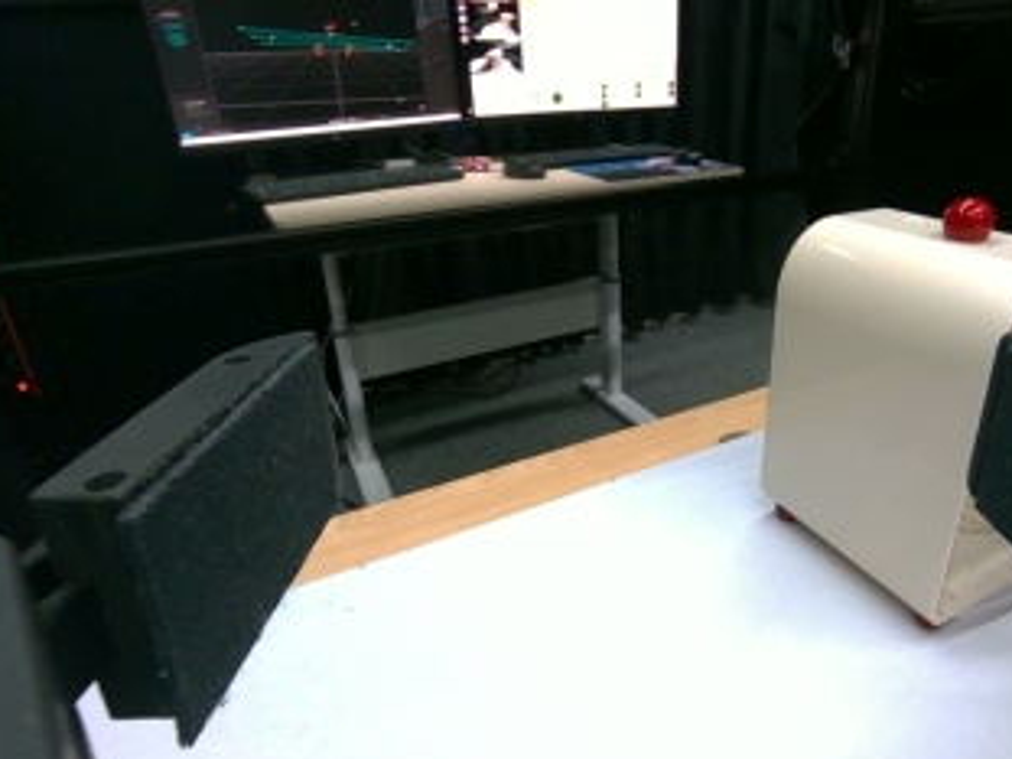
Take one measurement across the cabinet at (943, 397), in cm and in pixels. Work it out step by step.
True span ≈ 20.0 cm
Edges: (900, 597), (976, 247)
Apparent span = sqrt((976 - 900)^2 + (597 - 247)^2) = 358 px
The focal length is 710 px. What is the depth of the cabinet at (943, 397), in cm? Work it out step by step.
Distance from the camera = focal length * true span / apparent span = 710 * 20.0 / 358 = 39.7 cm
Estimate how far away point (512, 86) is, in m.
1.681
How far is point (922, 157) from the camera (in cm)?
136.2
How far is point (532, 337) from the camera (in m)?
2.003
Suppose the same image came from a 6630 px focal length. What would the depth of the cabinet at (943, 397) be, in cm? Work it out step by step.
Distance from the camera = focal length * true span / apparent span = 6630 * 20.0 / 358 = 370.4 cm
